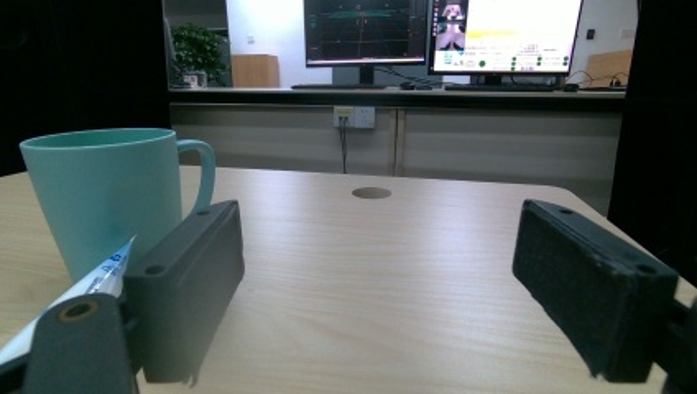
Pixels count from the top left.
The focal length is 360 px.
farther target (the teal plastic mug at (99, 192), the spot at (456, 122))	the spot at (456, 122)
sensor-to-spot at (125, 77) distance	1.24 m
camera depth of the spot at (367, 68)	1.79 m
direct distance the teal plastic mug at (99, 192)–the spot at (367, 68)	1.72 m
